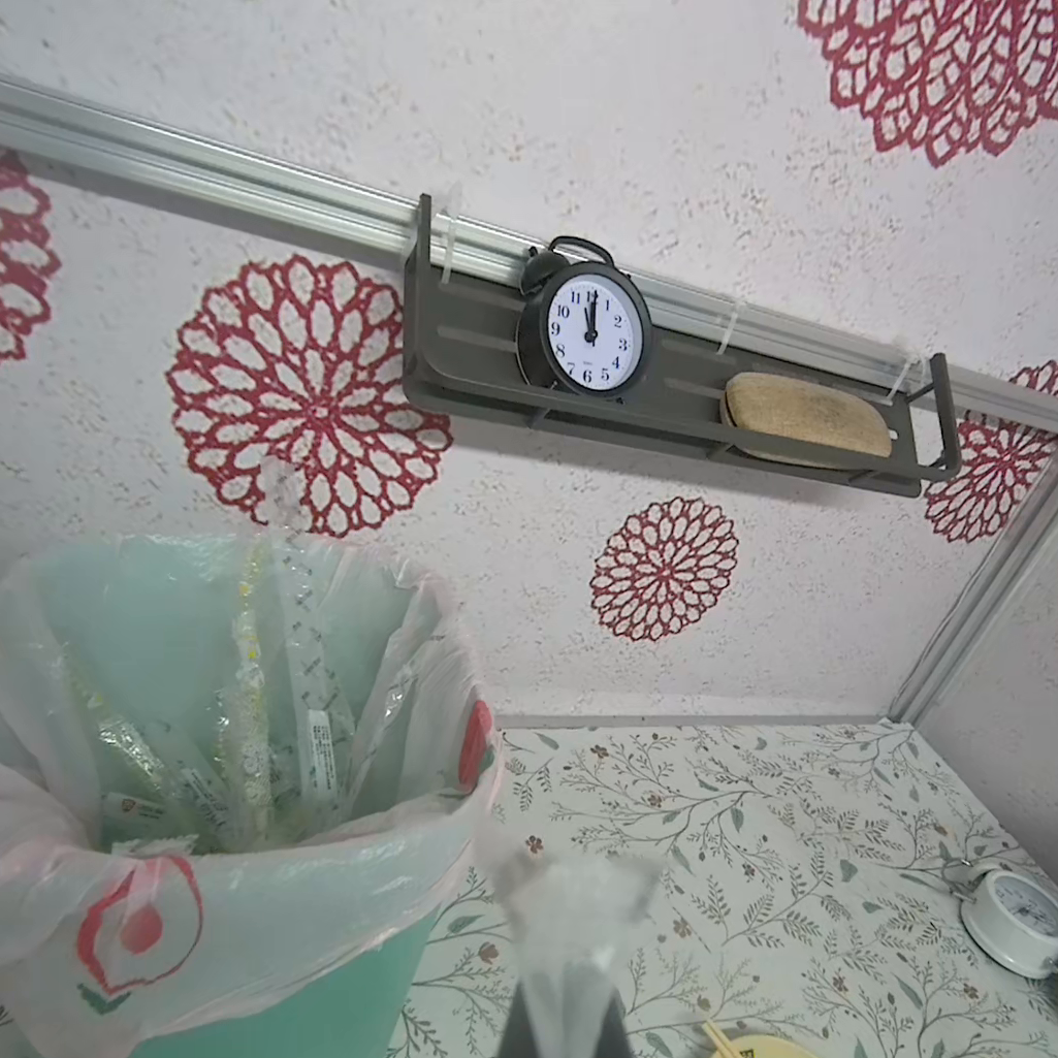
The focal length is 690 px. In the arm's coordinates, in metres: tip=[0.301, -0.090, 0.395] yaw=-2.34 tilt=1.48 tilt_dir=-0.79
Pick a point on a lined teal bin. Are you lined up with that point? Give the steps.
Lined teal bin: at (279, 1053)
Going straight down, the gripper lands at: (580, 1004)
Offset right in the image: about -0.072 m
Offset up in the image: about 0.125 m (measured parallel to the ground, though from here the point appears below the landing spot)
Image right, in the arm's axes = (cos(yaw), sin(yaw)) = (cos(-2.34), sin(-2.34)) = (-0.696, -0.718)
Image up, in the arm's axes = (-sin(yaw), cos(yaw)) = (0.718, -0.696)
Move = offset right * image right + offset up * image up = -0.072 * (-0.696, -0.718) + 0.125 * (0.718, -0.696) = (0.140, -0.035) m
Target = tip + move = (0.301, -0.090) + (0.140, -0.035) = (0.441, -0.125) m
Length of the move = sqrt(0.140^2 + (-0.035)^2) = 0.144 m
Lined up (within 0.02 m)? 0.144 >= 0.02, so no
